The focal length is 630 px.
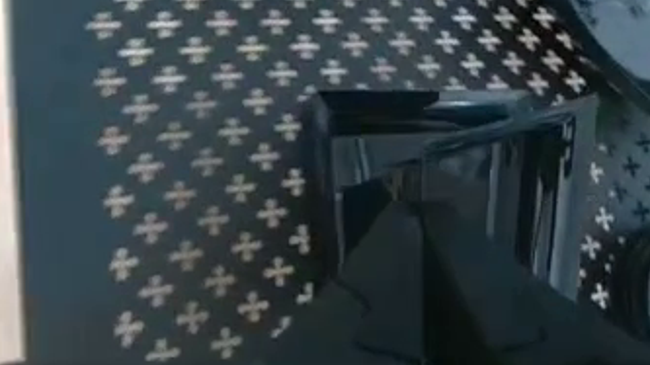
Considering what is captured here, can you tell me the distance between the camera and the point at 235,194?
177 millimetres

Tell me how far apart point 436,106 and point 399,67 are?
1.13 inches

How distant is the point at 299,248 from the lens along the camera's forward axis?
180mm

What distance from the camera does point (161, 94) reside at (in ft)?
0.57

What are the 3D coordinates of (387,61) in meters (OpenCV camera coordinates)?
(0.020, -0.038, 0.196)

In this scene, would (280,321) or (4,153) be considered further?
(4,153)

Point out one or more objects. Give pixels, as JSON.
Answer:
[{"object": "small square plate", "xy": [457, 178]}]

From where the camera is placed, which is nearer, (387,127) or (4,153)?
(387,127)

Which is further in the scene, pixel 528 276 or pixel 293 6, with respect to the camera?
pixel 293 6

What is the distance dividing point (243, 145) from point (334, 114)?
2.9 centimetres

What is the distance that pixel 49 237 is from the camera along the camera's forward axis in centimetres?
16.2

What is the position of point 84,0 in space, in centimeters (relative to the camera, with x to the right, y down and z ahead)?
(-6.5, -5.0, 17.2)

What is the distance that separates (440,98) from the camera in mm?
175

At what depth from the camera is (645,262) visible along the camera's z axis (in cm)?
19.1

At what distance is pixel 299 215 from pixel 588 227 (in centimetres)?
9.9

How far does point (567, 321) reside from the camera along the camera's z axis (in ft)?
0.22

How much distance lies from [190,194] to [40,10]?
0.06 meters

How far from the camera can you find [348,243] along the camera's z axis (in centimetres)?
16.0
